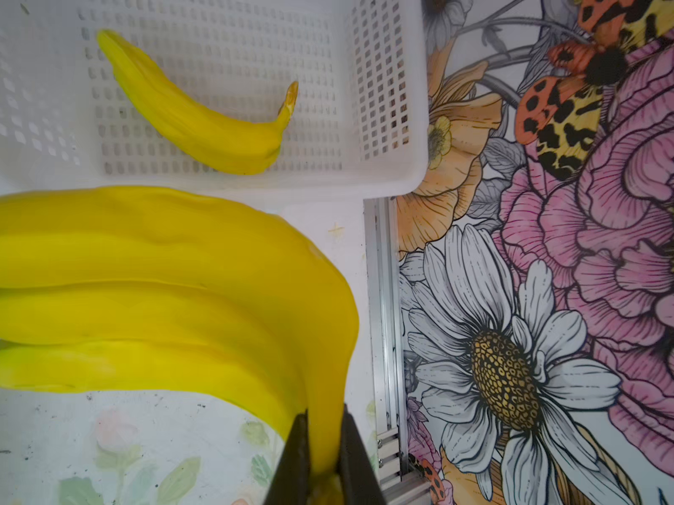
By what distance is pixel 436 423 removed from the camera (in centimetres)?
42.6

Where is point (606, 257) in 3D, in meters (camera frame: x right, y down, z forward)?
(0.220, 0.004, 0.242)

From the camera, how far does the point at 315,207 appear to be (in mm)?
362

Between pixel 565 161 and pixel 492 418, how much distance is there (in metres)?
0.28

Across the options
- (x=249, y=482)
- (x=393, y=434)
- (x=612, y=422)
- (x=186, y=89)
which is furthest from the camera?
(x=393, y=434)

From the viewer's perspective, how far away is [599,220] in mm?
246

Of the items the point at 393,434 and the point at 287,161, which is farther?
the point at 393,434

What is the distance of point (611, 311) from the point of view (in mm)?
242

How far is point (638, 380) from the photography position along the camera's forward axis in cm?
22.9

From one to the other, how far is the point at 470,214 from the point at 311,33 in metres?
0.28

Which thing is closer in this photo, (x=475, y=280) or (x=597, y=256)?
(x=597, y=256)

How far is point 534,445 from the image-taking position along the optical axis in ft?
0.99

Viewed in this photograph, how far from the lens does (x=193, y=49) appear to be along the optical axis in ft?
0.96

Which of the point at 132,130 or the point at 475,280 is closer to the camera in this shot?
the point at 132,130

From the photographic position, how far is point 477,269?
0.35m

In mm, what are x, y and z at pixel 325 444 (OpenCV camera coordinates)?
(-3, 49, 75)

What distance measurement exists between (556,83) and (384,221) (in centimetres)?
23.0

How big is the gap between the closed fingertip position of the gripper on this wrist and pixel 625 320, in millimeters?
273

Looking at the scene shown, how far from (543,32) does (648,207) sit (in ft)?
0.55

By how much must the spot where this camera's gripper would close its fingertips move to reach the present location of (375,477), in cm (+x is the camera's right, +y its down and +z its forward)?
(1.3, -0.6, -2.9)

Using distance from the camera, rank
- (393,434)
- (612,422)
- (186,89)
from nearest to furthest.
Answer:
(612,422) → (186,89) → (393,434)

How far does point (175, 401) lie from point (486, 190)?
0.41 meters

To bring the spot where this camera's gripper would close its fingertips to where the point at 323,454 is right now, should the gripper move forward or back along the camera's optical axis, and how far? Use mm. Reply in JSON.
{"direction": "back", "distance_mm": 19}

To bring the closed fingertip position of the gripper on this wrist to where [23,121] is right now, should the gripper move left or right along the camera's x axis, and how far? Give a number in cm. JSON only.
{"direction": "left", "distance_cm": 20.9}

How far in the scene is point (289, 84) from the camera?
1.112 feet

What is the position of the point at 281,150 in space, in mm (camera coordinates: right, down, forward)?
(-67, -111, 336)

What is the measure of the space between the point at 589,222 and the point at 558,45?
5.79 inches
